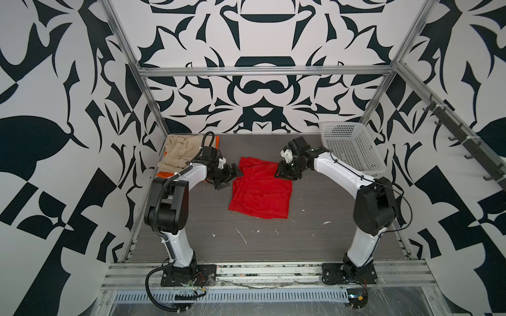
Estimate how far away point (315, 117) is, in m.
1.205
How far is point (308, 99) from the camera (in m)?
1.119
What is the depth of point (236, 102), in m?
1.122
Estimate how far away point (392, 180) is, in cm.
97.4
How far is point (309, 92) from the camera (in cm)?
108.1
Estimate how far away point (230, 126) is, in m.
1.263
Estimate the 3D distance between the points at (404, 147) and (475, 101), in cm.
30.3
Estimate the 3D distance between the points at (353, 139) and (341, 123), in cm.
12.3
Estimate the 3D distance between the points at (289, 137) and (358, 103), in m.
0.432
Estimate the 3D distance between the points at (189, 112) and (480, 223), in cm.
127.2
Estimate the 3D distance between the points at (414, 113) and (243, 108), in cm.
81.0
